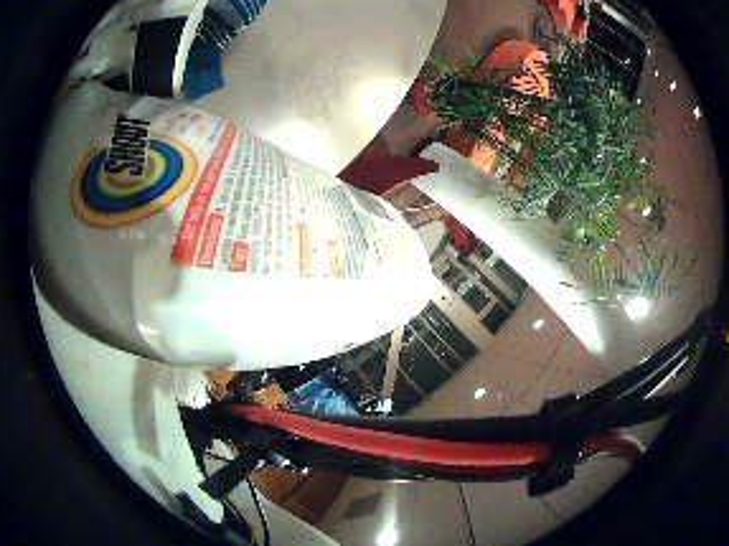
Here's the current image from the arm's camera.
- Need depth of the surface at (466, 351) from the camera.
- 4.46 m.
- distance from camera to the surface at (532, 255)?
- 1.09 m.
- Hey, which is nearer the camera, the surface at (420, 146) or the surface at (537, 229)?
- The surface at (537, 229).
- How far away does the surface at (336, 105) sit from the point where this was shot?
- 0.23 m.
